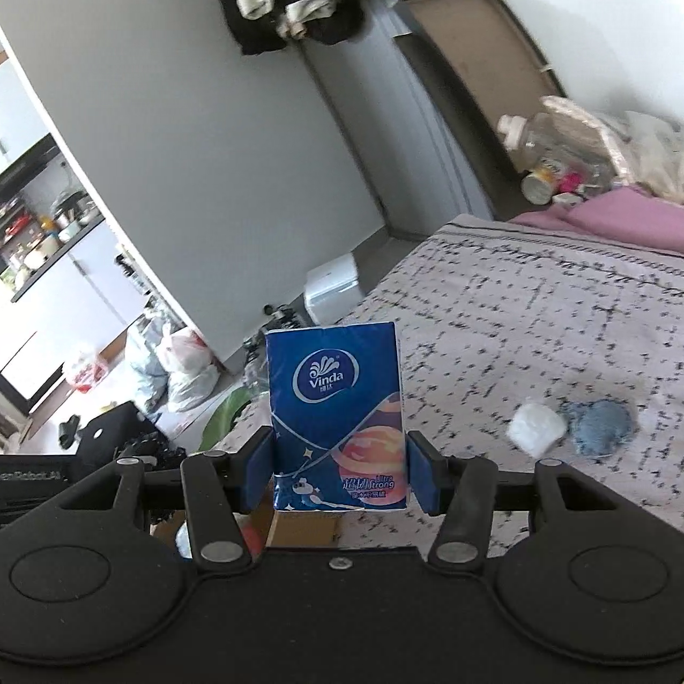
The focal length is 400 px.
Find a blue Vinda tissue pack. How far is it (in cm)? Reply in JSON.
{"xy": [333, 380], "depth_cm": 13.1}
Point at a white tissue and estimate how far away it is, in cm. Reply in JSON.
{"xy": [536, 428], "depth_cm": 30.3}
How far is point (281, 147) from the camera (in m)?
1.328
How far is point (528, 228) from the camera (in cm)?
55.4
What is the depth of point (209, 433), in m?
1.282
